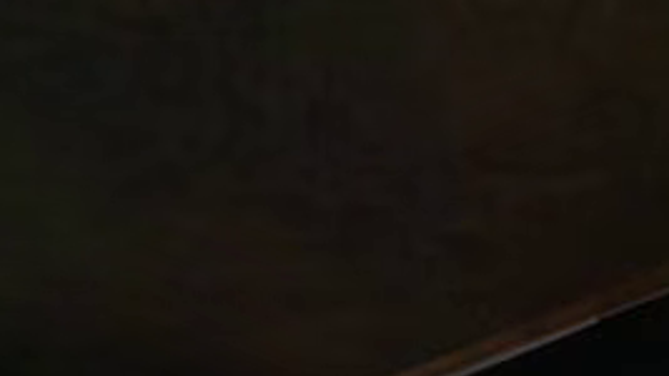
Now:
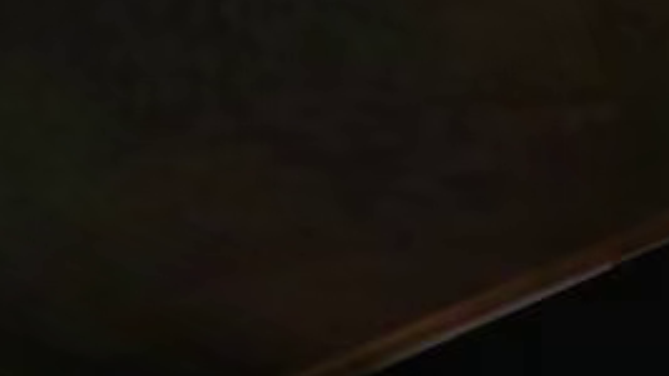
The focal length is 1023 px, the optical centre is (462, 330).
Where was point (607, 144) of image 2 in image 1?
[597, 208]
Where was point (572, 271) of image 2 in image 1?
[559, 324]
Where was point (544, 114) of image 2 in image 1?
[537, 180]
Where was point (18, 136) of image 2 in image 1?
[28, 195]
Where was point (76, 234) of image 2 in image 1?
[78, 287]
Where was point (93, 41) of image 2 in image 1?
[106, 109]
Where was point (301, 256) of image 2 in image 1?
[297, 310]
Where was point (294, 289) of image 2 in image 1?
[288, 340]
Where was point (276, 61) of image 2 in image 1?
[281, 130]
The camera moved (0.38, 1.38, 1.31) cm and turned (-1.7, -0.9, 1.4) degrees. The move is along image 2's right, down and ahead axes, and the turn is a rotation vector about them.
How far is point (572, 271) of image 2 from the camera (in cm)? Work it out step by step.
Match in image 1: (559, 324)
Lens distortion: small
With the camera's turn undone = (559, 324) rotated by (1.7, 0.9, -1.4) degrees = (575, 291)
Shift in y = 291 − 271 = 20 px
Pixels from centre = 291 − 330 = -39 px
Depth = (focal length × move down − pixels from centre × move ahead) ÷ shift = (1023 × 1.38 − (-39) × 1.31) ÷ 20 = (1411.74 − (-51.09)) ÷ 20 = 1462.83 ÷ 20 = 73.1 cm
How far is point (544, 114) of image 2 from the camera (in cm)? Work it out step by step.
Match in image 1: (537, 180)
Lens distortion: small
With the camera's turn undone = (537, 180) rotated by (1.7, 0.9, -1.4) degrees = (549, 147)
Shift in y = 147 − 114 = 33 px
Pixels from centre = 147 − 330 = -183 px
Depth = (focal length × move down − pixels from centre × move ahead) ÷ shift = (1023 × 1.38 − (-183) × 1.31) ÷ 33 = (1411.74 − (-239.73)) ÷ 33 = 1651.47 ÷ 33 = 50.0 cm
